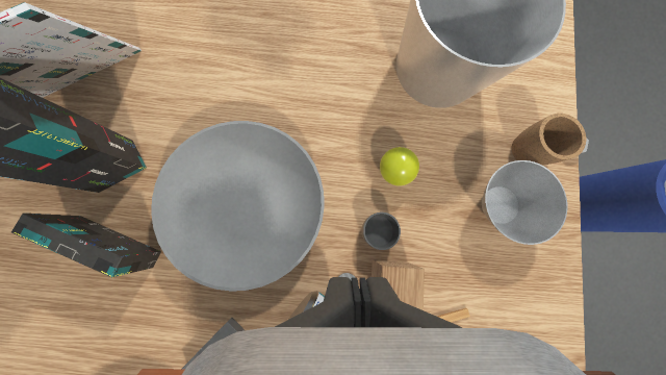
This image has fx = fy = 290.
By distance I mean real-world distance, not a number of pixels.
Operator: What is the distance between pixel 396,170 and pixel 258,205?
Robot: around 15.7 centimetres
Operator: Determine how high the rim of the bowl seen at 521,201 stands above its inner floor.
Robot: around 4.3 centimetres
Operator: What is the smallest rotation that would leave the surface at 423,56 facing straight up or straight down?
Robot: around 83 degrees
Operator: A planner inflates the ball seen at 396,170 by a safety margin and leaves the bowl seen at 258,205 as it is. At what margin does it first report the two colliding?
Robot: around 6.8 centimetres
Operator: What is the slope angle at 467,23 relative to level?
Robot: around 83 degrees
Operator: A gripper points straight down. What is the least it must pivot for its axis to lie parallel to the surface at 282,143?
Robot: around 39 degrees
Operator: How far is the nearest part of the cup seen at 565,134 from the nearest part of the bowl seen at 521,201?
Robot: around 1.1 centimetres
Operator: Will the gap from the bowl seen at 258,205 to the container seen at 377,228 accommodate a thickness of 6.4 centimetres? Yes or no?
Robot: no
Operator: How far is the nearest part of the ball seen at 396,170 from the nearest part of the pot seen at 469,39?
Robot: around 6.6 centimetres
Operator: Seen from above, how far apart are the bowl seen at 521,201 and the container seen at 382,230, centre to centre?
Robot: around 14.9 centimetres
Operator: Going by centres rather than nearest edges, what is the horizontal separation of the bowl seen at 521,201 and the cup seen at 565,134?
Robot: around 7.9 centimetres
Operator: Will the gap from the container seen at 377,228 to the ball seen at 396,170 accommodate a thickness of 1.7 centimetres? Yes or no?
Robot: yes
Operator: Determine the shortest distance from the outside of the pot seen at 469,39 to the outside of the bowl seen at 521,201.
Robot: around 8.1 centimetres
